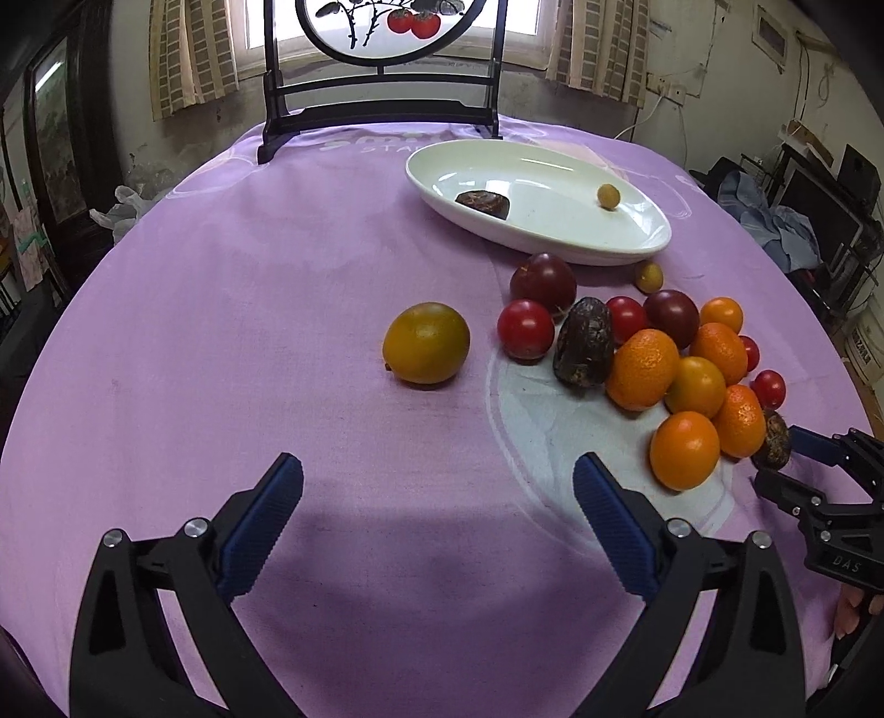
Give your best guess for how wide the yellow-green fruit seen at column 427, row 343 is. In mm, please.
38 mm
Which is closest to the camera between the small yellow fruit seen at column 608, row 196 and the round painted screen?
The small yellow fruit
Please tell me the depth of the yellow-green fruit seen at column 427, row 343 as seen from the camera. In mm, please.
145 mm
